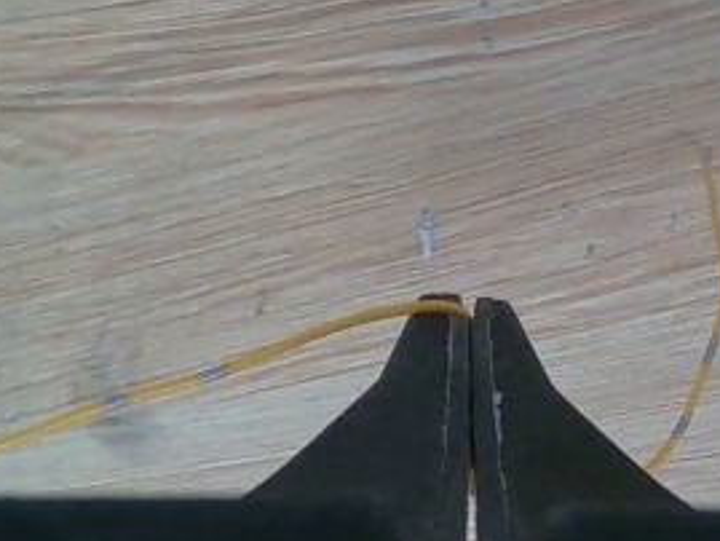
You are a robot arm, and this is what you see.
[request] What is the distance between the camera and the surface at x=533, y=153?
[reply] 20.3 cm
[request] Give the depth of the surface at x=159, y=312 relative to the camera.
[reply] 21.8 cm
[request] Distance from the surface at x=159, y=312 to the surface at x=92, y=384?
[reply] 2.1 cm
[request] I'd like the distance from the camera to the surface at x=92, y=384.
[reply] 22.3 cm
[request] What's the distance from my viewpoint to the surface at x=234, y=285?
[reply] 21.5 cm
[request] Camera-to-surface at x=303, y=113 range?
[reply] 20.8 cm
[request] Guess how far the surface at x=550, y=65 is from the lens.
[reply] 20.0 cm
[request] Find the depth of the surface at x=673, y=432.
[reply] 20.8 cm
